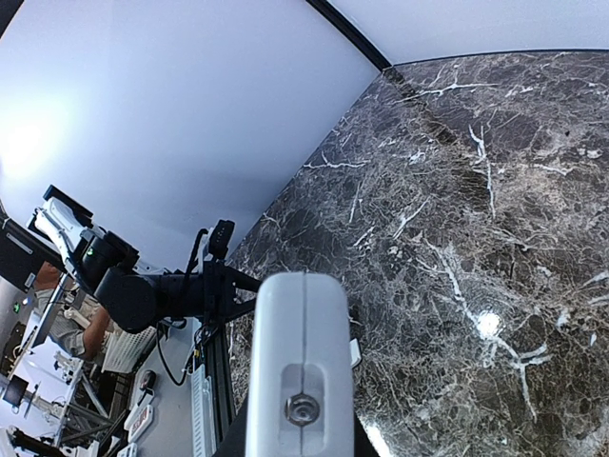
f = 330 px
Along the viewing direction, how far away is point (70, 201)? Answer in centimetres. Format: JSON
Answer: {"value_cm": 50.6}
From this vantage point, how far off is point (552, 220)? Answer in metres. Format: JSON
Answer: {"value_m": 0.229}
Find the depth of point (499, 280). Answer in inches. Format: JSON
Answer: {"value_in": 9.8}
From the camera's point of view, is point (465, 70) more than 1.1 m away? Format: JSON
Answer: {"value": false}
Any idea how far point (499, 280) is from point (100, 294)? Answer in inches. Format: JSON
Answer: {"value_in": 15.4}
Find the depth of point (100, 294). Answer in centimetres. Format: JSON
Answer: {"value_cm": 29.8}
